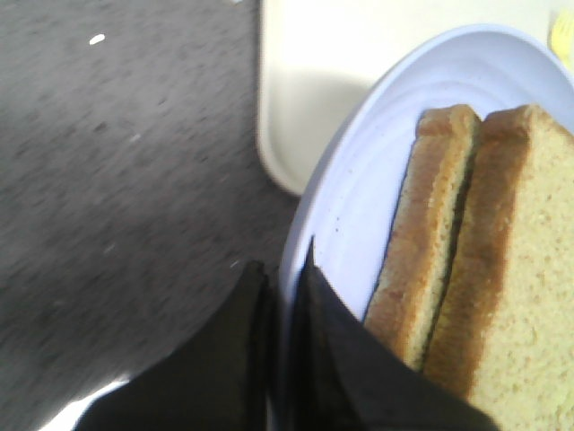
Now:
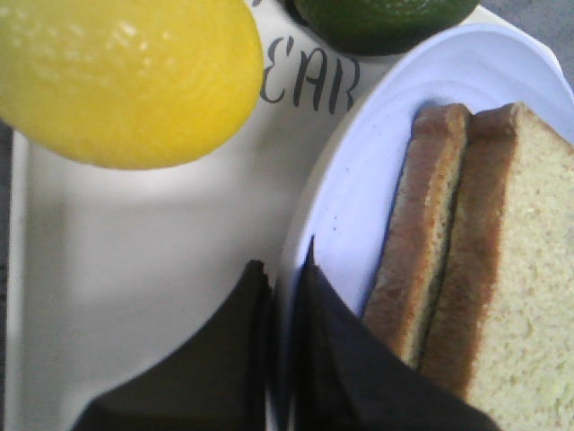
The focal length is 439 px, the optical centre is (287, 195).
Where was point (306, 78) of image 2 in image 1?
out of view
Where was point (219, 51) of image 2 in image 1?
out of view
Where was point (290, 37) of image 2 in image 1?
out of view
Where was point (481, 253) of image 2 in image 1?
moved
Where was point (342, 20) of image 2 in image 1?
out of view
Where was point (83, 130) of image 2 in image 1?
out of view
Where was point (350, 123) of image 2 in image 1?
moved
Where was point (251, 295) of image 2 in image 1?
on the gripper
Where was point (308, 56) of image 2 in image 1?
out of view
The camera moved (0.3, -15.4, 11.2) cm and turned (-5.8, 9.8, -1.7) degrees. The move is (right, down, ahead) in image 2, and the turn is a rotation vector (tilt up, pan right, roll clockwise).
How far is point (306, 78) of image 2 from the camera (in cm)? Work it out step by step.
Match in image 1: out of view, so can't triangulate
Estimated depth ≈ 19.9 cm
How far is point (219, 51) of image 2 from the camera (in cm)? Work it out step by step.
Match in image 1: out of view, so can't triangulate
Estimated depth ≈ 10.4 cm
